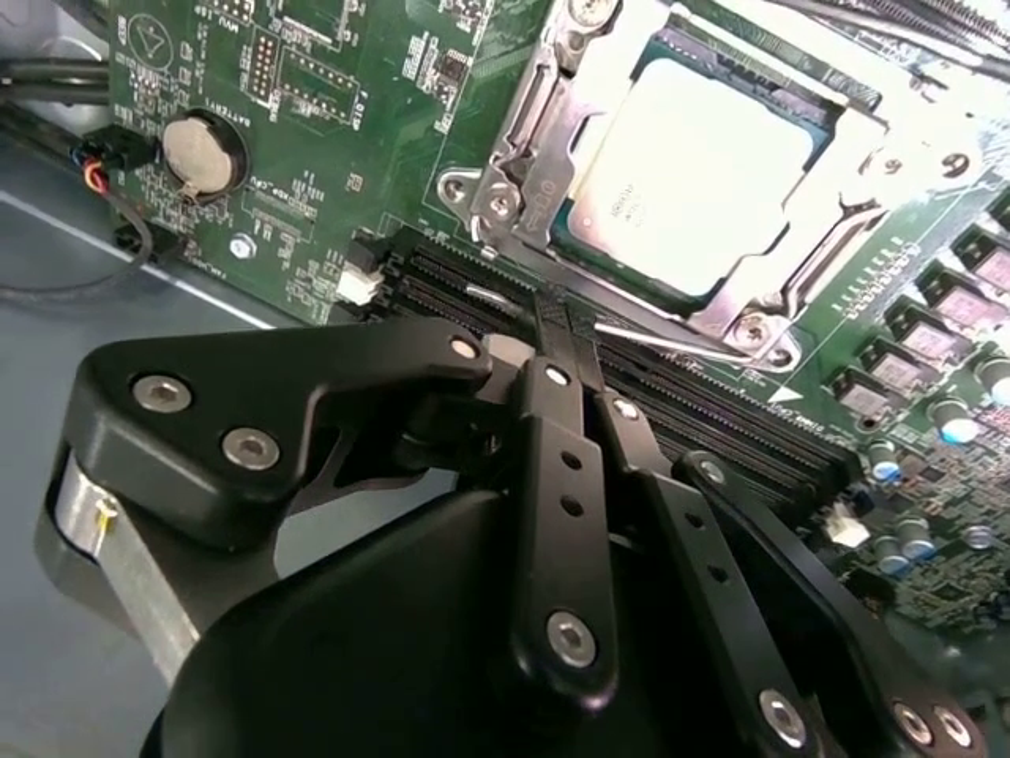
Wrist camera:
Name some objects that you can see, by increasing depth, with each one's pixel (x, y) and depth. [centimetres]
1. cylindrical capacitor: [993, 375], 14.6 cm
2. cylindrical capacitor: [952, 419], 15.2 cm
3. green motherboard: [347, 114], 15.4 cm
4. black cable connector: [117, 147], 16.3 cm
5. black cable: [67, 294], 16.5 cm
6. cylindrical capacitor: [884, 468], 16.5 cm
7. black cable: [101, 71], 17.5 cm
8. cylindrical capacitor: [916, 542], 17.6 cm
9. cylindrical capacitor: [980, 537], 17.8 cm
10. black memory slot: [788, 468], 17.9 cm
11. black cable: [49, 92], 17.9 cm
12. cylindrical capacitor: [890, 561], 18.2 cm

